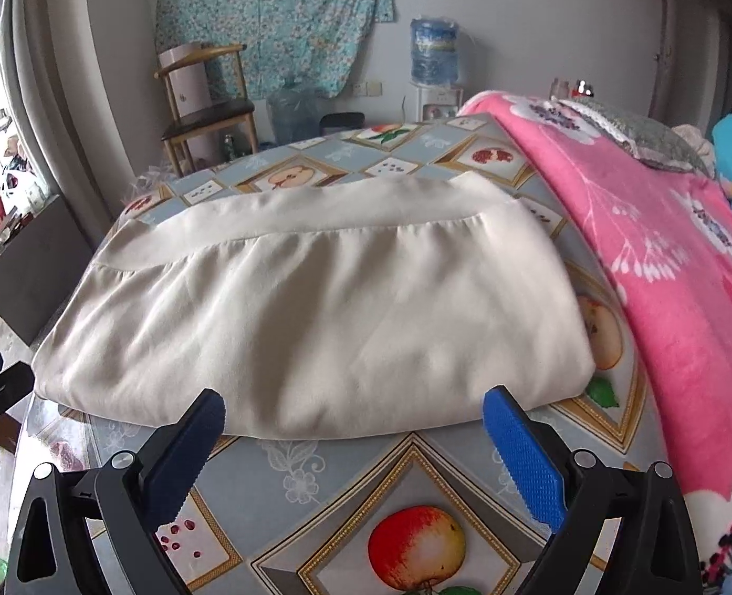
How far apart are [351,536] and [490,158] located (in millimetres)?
437

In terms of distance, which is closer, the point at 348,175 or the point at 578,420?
the point at 578,420

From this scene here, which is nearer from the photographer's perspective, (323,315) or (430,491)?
(430,491)

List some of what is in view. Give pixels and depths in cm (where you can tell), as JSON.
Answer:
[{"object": "folded cream fabric garment", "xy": [313, 305], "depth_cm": 21.9}, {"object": "pink flowered blanket", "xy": [660, 253]}]

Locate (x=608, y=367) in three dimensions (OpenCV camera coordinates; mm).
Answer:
(175, 49, 180)

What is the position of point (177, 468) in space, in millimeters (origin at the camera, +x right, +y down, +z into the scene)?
(-52, 47, 69)

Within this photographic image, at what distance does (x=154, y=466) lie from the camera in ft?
0.198

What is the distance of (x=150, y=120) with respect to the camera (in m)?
1.209

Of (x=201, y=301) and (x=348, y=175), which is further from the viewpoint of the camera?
(x=348, y=175)

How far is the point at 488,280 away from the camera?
22.8 cm

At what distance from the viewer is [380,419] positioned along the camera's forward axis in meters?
0.172

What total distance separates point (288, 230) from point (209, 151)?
1.627 m

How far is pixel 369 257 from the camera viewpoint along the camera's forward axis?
0.792 feet

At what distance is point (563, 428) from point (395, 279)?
159 mm

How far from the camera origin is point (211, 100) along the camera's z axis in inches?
55.80

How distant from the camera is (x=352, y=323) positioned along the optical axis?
214 mm

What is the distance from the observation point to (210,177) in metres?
0.462

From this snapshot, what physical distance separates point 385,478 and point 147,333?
20.4cm
